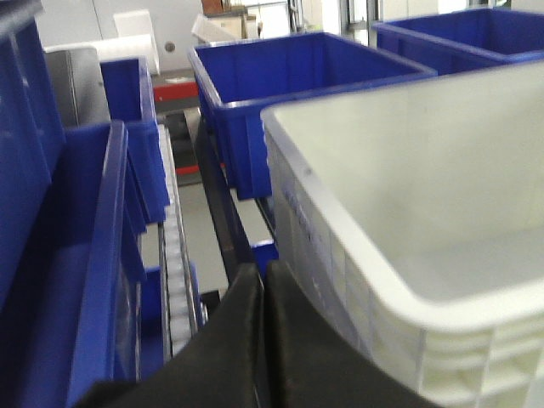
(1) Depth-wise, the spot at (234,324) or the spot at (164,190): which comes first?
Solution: The spot at (234,324) is the nearer one.
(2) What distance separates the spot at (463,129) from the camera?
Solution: 44.6 centimeters, roughly.
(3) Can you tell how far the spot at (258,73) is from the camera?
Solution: Roughly 102.3 centimeters.
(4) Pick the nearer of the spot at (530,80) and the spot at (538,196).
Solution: That's the spot at (530,80).
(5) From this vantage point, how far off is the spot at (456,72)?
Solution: About 79.9 centimeters.
